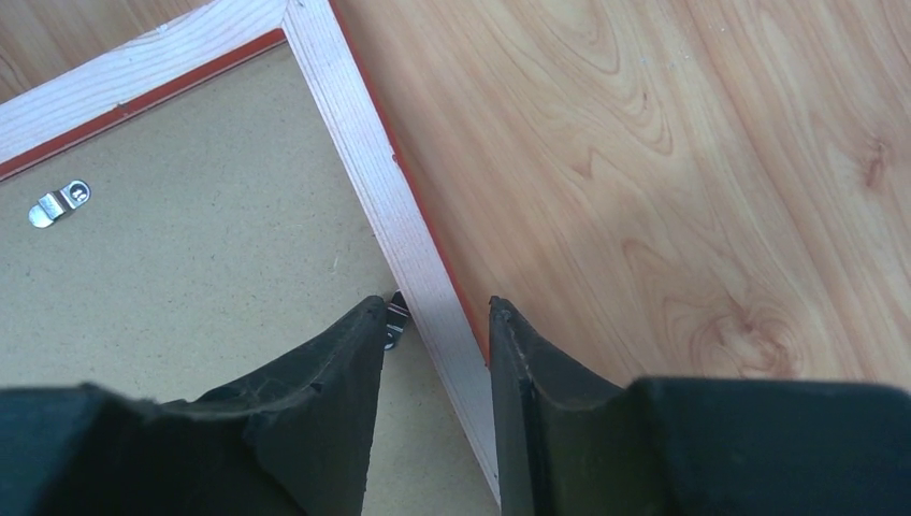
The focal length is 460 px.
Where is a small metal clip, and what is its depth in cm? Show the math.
Pixel: (61, 201)
Edge pixels: (30, 220), (87, 185)
Span in pixels = √((87 − 30)² + (220 − 185)²) = 67 px
True span ≈ 2.3 cm
Distance = focal length × true span / span in pixels = 460 × 2.3 / 67 = 15.8 cm
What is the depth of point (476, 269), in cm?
15.7
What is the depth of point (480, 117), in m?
0.151
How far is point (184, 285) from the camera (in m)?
0.155
